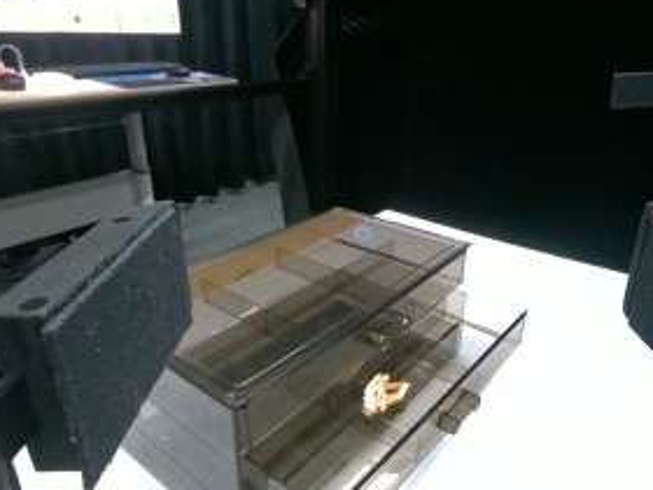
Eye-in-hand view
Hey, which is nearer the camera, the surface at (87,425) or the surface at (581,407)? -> the surface at (87,425)
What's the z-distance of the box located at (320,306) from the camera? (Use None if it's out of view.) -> 0.325 metres
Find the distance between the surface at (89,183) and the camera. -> 1.780 metres
